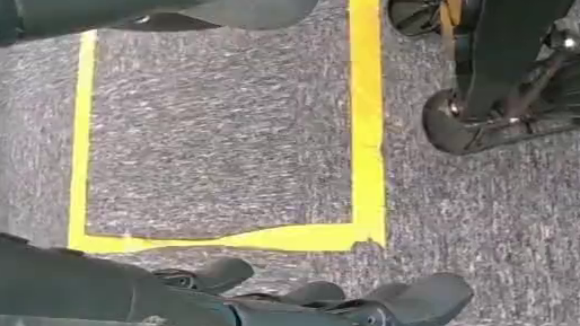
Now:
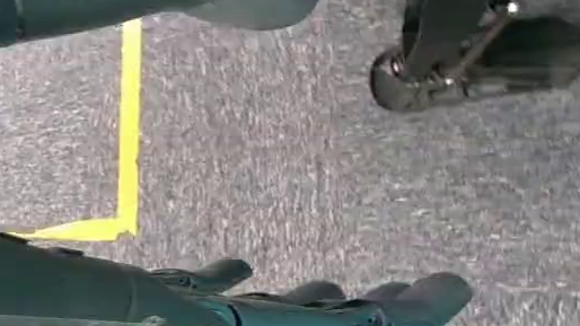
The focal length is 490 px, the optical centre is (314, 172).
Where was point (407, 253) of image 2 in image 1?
hidden
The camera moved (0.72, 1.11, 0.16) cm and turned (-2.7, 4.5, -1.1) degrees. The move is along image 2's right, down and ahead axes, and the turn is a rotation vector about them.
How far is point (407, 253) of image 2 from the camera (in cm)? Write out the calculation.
Match in image 1: hidden, so can't triangulate
Depth by eye ≈ 39.5 cm
